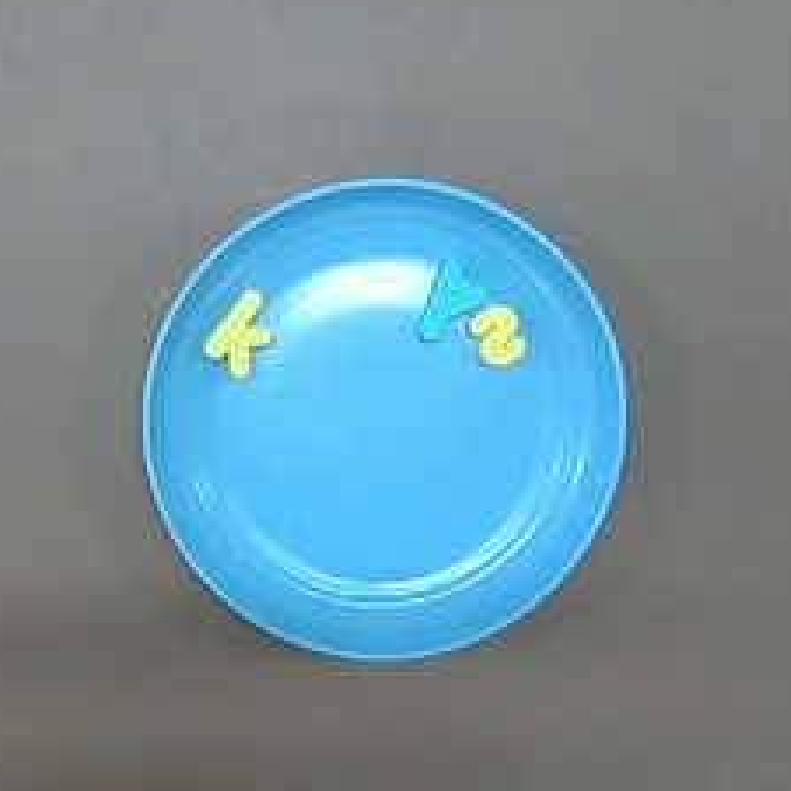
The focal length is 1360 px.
**Question:** How far is the blue plate seen at [383, 383] from where the picture was taken?
**Answer:** 22.3 inches

**Question:** Planning a pinch grasp: is the blue plate seen at [383, 383] narrower than the 10 inches finger gap? Answer yes or no.
**Answer:** yes

